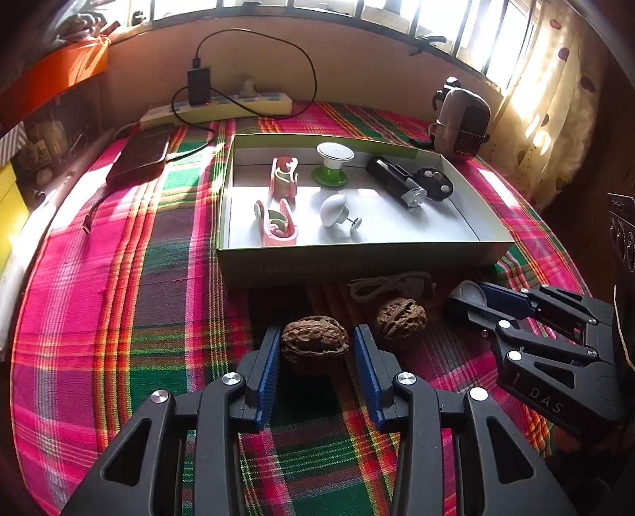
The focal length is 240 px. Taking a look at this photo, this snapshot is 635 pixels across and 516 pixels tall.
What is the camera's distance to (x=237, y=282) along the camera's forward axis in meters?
0.13

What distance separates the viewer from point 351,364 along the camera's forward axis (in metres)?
0.12

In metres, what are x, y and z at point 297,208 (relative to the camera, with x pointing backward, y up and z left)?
(-0.191, 0.049, 0.016)

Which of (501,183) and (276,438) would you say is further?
(501,183)

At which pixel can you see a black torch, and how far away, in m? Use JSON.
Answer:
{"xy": [395, 182], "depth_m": 0.217}

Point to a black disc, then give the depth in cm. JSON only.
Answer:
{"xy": [435, 183], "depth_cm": 22.8}

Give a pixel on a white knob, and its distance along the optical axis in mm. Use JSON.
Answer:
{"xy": [334, 210], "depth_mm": 166}

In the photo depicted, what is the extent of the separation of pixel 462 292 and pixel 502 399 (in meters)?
0.09

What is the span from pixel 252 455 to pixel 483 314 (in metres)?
0.15

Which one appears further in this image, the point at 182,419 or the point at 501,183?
the point at 501,183

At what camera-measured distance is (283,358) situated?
0.358 feet

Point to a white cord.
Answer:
(387, 283)

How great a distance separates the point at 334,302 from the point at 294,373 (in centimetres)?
5.1

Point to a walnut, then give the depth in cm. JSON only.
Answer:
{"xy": [314, 341], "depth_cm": 10.6}

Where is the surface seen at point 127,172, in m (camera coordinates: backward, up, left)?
(-0.183, 0.102, 0.198)

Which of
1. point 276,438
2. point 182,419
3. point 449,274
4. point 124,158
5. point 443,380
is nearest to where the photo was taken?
point 182,419

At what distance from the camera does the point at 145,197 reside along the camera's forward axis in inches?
7.02

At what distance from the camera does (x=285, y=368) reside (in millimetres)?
118

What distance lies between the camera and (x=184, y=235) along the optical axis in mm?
162

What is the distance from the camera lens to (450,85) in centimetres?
28.3

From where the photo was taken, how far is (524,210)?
0.31 meters

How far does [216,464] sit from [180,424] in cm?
2.8

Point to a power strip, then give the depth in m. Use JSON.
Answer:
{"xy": [216, 106], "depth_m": 0.296}
